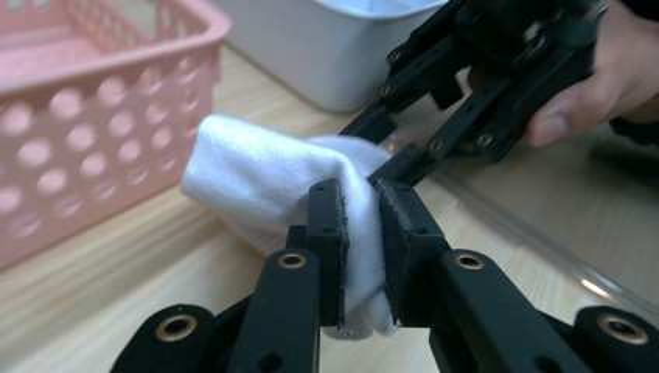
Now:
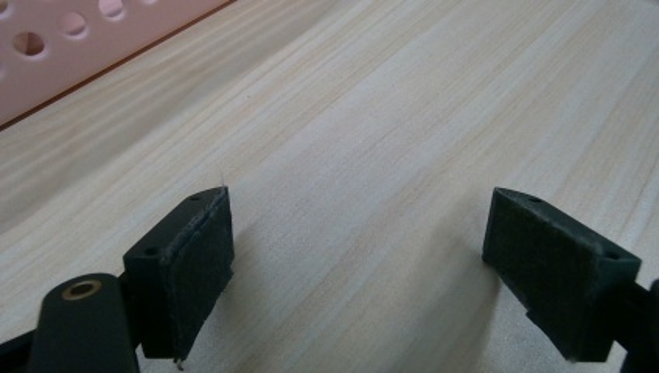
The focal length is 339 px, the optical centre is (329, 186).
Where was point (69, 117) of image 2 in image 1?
out of view
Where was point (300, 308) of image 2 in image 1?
out of view
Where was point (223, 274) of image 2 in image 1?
on the gripper
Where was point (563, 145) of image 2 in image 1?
out of view
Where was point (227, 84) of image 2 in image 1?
[95, 314]
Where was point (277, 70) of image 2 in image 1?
[152, 298]
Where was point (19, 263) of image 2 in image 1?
out of view
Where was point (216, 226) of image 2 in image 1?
on the gripper
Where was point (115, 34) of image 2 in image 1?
out of view
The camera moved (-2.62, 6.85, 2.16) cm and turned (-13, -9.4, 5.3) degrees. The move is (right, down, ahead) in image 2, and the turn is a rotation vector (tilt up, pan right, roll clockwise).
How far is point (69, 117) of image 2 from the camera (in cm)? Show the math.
In image 1: out of view, so can't triangulate
Depth ≈ 13.0 cm
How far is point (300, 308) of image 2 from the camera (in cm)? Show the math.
In image 1: out of view, so can't triangulate
Depth ≈ 9.8 cm
